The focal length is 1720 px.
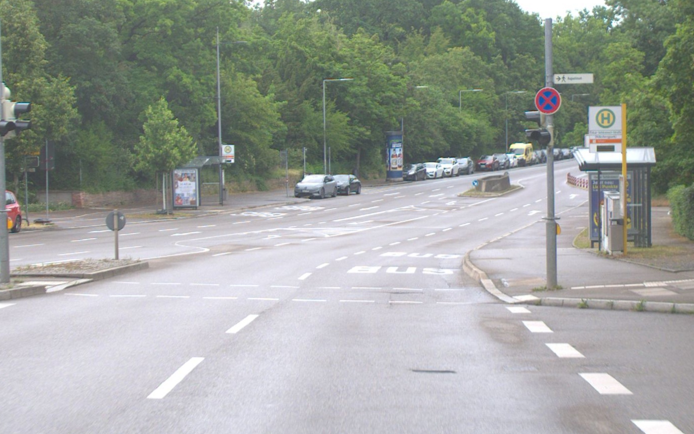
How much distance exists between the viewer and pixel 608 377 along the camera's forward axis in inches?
565

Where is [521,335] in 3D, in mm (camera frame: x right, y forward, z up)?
(1892, 18734, -1277)

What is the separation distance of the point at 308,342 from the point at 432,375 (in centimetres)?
335

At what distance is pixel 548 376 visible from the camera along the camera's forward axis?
47.3 feet

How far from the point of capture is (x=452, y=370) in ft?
49.5

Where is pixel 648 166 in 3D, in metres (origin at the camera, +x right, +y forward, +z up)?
(8.16, 46.69, 1.36)

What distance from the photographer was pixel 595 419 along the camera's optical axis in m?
11.7

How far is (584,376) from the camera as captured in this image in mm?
14403

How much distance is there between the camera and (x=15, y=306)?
23.2 meters

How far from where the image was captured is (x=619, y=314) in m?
21.8

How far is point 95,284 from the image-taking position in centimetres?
2831

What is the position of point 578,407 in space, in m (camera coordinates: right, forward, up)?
(1.64, 12.29, -1.35)

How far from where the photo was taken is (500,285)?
29.2 meters

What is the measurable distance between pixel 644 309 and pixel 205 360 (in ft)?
26.6
